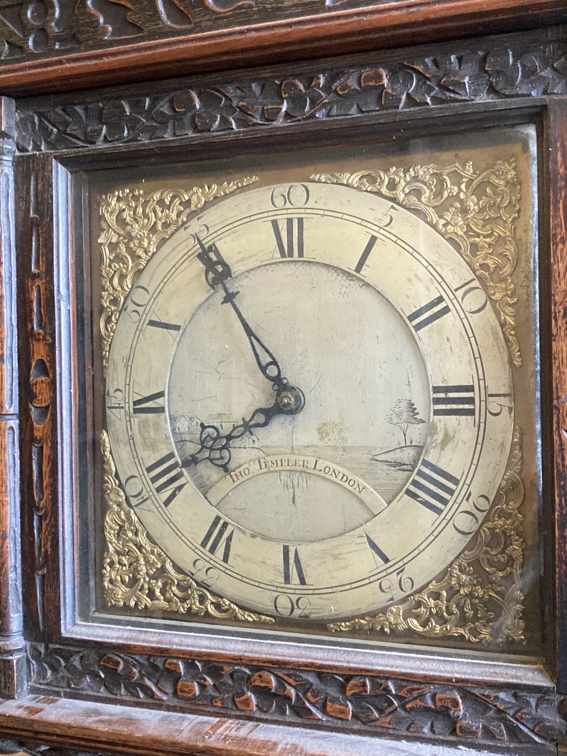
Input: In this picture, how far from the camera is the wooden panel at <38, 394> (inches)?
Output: 26.5 inches
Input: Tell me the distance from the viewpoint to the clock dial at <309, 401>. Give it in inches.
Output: 25.4 inches
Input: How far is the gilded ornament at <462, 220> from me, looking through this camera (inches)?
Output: 24.4 inches
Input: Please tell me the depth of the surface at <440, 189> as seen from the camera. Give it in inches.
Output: 24.5 inches
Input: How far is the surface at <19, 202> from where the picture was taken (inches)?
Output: 26.6 inches
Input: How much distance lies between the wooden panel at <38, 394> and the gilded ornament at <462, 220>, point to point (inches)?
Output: 11.1 inches
